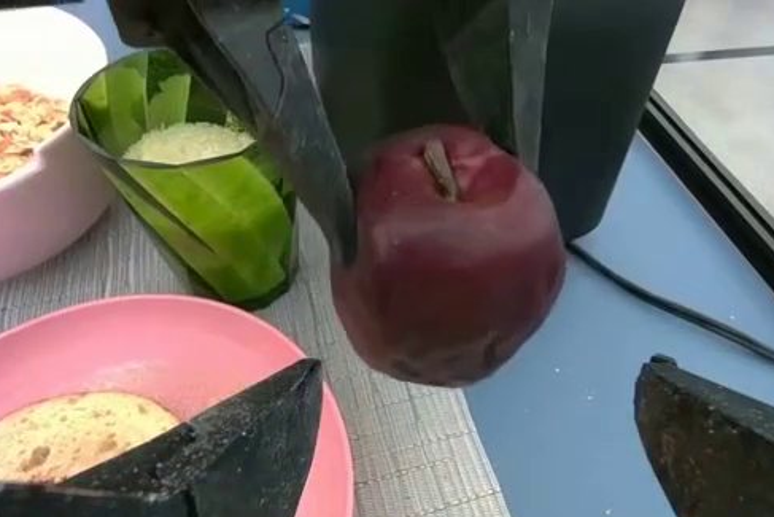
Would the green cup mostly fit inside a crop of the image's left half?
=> yes
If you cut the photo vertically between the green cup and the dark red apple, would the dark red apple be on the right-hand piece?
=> yes
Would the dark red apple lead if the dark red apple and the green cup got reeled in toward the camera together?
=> yes
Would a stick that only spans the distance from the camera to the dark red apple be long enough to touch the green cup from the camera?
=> no
